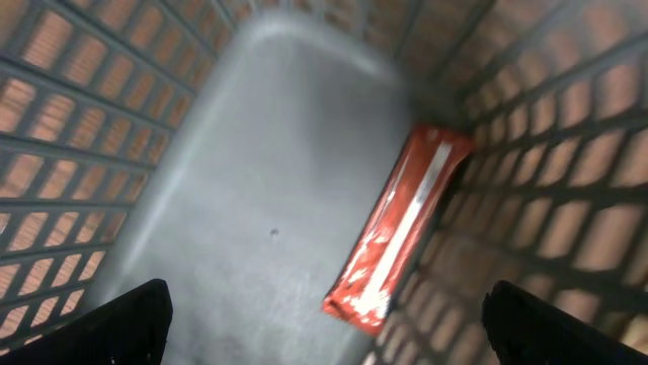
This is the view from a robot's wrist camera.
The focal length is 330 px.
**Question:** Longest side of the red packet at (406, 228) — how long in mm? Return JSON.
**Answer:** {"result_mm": 175}

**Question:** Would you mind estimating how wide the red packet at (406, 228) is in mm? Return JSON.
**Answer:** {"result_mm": 44}

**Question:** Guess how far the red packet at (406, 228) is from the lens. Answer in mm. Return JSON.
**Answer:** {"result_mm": 265}

